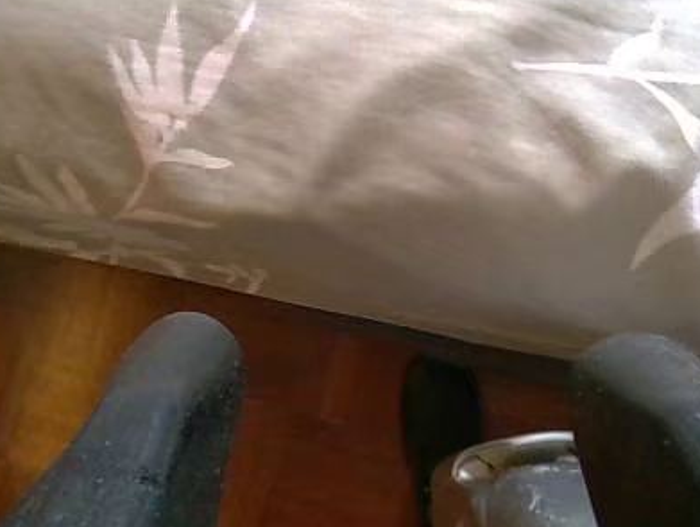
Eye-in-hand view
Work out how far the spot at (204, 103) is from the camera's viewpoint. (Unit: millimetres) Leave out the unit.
268
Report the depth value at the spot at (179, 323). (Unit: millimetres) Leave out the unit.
97
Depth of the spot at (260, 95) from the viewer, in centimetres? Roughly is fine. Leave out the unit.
26
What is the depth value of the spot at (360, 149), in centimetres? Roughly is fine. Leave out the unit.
26
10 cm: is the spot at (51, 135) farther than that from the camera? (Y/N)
Y
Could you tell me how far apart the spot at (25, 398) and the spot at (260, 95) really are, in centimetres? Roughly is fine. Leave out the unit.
59
